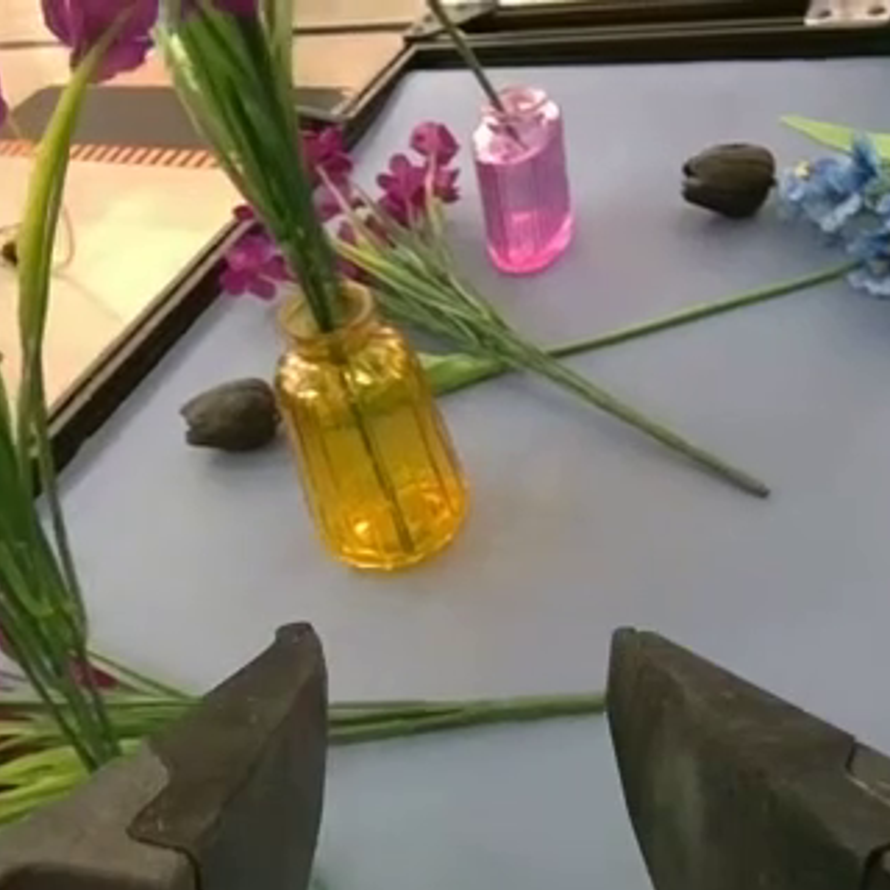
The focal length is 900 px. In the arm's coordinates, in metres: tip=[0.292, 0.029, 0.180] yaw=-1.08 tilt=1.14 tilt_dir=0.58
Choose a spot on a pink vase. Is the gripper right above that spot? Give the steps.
Pink vase: pixel (521, 137)
Where the gripper would land: below the image
Offset right in the image ≈ 0.035 m
Offset up in the image ≈ 0.395 m
Image right, in the arm's axes = (cos(yaw), sin(yaw)) = (cos(-1.08), sin(-1.08)) = (0.471, -0.882)
Image up, in the arm's axes = (-sin(yaw), cos(yaw)) = (0.882, 0.471)
Move = offset right × image right + offset up × image up = 0.035 × (0.471, -0.882) + 0.395 × (0.882, 0.471) = (0.365, 0.155) m
Target = tip + move = (0.292, 0.029) + (0.365, 0.155) = (0.657, 0.184) m
Distance to move = √(0.365² + 0.155²) = 0.397 m
Lined up (within 0.02 m)? 0.397 ≥ 0.02, so no
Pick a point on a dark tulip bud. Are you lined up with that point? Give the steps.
Dark tulip bud: pixel (730, 171)
Where the gripper would land: below the image
Offset right in the image ≈ 0.138 m
Offset up in the image ≈ 0.383 m
Image right, in the arm's axes = (cos(yaw), sin(yaw)) = (cos(-1.08), sin(-1.08)) = (0.471, -0.882)
Image up, in the arm's axes = (-sin(yaw), cos(yaw)) = (0.882, 0.471)
Move = offset right × image right + offset up × image up = 0.138 × (0.471, -0.882) + 0.383 × (0.882, 0.471) = (0.403, 0.059) m
Target = tip + move = (0.292, 0.029) + (0.403, 0.059) = (0.695, 0.088) m
Distance to move = √(0.403² + 0.059²) = 0.407 m
Lined up (within 0.02 m)? 0.407 ≥ 0.02, so no
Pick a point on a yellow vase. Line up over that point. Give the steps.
Yellow vase: pixel (376, 463)
Where the gripper would land: below the image
Offset right in the image ≈ -0.042 m
Offset up in the image ≈ 0.187 m
Image right, in the arm's axes = (cos(yaw), sin(yaw)) = (cos(-1.08), sin(-1.08)) = (0.471, -0.882)
Image up, in the arm's axes = (-sin(yaw), cos(yaw)) = (0.882, 0.471)
Move = offset right × image right + offset up × image up = -0.042 × (0.471, -0.882) + 0.187 × (0.882, 0.471) = (0.145, 0.125) m
Target = tip + move = (0.292, 0.029) + (0.145, 0.125) = (0.437, 0.154) m
Distance to move = √(0.145² + 0.125²) = 0.191 m
Lined up before moving (within 0.02 m)? 0.191 ≥ 0.02, so no
